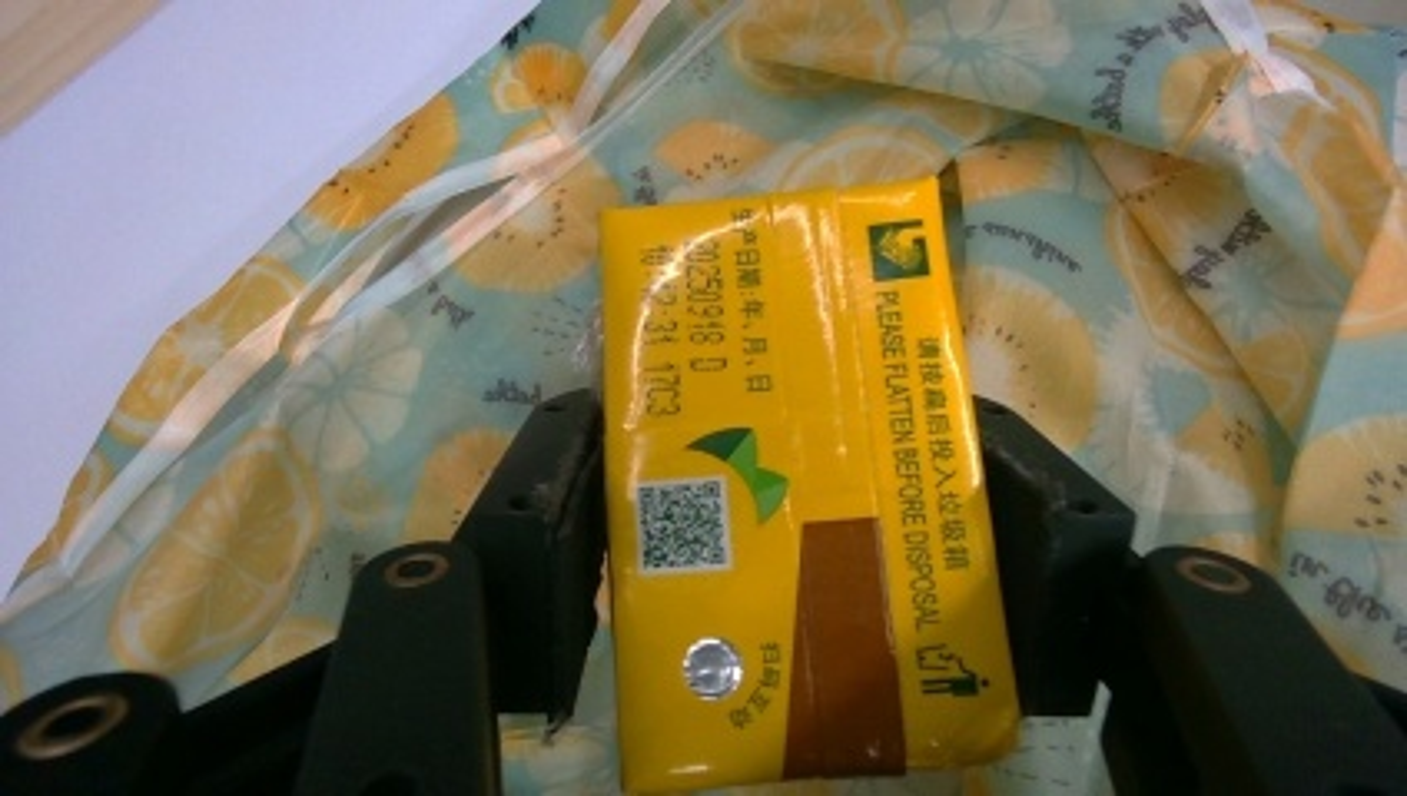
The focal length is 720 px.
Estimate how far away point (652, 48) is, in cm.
17.4
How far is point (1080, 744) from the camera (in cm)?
10.8
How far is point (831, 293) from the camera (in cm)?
8.6
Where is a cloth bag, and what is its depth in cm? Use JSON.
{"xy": [1159, 140], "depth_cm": 13.6}
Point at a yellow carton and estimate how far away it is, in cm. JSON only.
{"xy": [814, 658], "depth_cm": 7.6}
